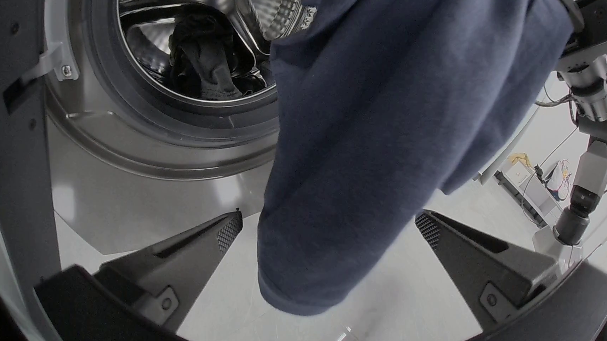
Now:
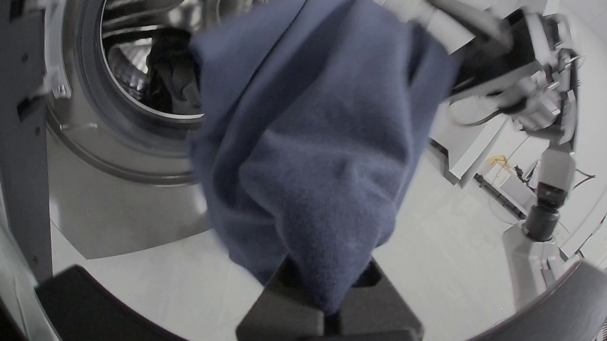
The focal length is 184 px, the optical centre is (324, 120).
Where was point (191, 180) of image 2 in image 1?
[220, 173]
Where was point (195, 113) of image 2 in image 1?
[227, 98]
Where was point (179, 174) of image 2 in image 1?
[207, 165]
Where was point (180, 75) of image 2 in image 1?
[208, 56]
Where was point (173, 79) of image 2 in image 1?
[201, 61]
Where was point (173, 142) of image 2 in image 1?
[204, 130]
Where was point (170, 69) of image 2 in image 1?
[197, 50]
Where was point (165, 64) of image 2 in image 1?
[191, 44]
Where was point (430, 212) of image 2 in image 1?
[451, 207]
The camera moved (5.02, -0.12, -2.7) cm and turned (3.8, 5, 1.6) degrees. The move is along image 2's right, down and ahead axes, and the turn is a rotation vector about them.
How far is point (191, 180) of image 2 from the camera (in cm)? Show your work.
Match in image 1: (220, 173)
Lens distortion: too large to triangulate
Depth ≈ 27.2 cm
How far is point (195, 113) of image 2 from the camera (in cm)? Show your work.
Match in image 1: (227, 98)
Lens distortion: too large to triangulate
Depth ≈ 30.2 cm
